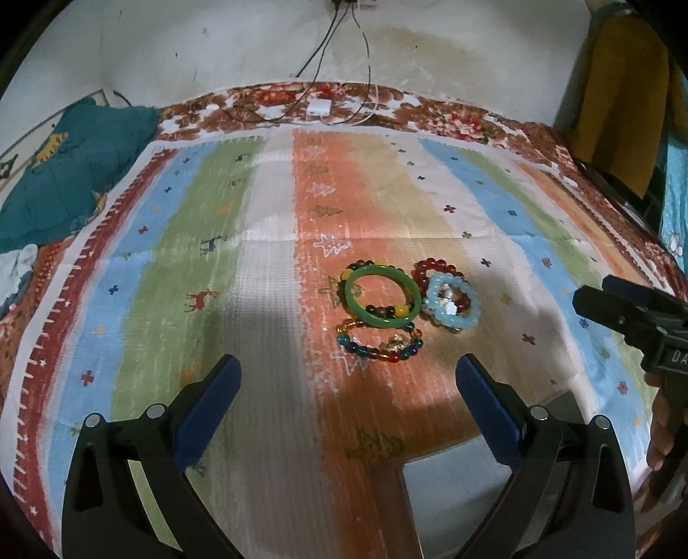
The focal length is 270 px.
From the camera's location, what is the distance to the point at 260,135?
530 millimetres

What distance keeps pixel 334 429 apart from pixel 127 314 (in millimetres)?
239

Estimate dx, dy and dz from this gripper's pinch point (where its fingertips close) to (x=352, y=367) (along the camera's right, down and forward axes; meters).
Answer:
(0.004, 0.033, 0.076)

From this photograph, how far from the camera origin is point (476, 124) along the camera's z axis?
0.760m

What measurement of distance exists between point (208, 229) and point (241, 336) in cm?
17.0

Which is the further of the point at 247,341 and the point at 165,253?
the point at 165,253

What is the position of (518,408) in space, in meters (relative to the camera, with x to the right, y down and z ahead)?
(0.055, 0.040, 0.065)

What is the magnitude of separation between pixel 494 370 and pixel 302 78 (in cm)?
101.3

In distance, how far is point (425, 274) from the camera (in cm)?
28.6

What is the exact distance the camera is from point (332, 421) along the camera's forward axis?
0.176 m

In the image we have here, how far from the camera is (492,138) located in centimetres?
74.3

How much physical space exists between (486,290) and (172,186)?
51.9 cm

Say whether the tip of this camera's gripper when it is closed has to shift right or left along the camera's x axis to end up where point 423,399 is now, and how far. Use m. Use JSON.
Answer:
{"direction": "right", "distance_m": 0.061}

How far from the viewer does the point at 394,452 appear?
0.536 ft

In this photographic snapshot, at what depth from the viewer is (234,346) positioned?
20.6cm

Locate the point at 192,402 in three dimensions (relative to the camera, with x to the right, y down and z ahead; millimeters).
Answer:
(-50, 38, 68)

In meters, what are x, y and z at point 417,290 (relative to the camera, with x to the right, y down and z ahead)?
(0.069, 0.007, 0.261)

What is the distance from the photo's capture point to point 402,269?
0.930ft

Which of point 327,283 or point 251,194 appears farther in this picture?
point 251,194

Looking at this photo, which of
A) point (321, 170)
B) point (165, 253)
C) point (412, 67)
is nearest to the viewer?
point (165, 253)

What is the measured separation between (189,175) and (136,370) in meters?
0.379

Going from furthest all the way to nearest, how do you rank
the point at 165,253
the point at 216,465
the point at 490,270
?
the point at 490,270
the point at 165,253
the point at 216,465

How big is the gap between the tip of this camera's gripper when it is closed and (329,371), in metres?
0.081

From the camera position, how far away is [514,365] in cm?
21.6

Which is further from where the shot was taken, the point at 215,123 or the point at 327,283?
the point at 215,123

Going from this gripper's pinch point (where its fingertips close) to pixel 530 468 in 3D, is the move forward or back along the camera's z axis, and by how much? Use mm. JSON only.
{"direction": "back", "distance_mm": 89}

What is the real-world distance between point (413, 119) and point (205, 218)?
69.9 cm
